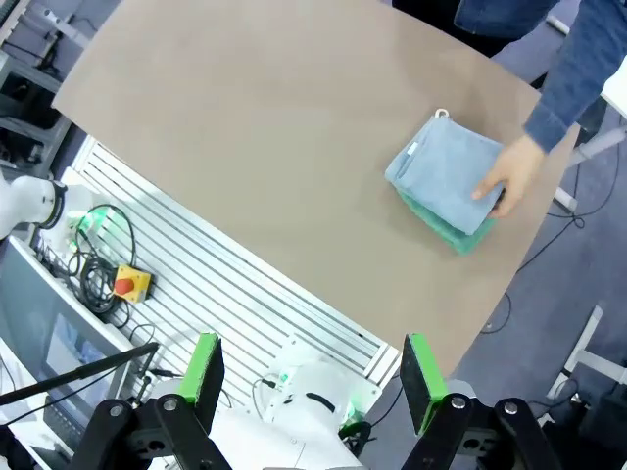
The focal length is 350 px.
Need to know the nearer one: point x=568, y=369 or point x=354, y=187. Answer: point x=354, y=187
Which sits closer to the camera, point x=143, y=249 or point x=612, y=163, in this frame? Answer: point x=143, y=249
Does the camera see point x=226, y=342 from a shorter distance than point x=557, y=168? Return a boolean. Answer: False
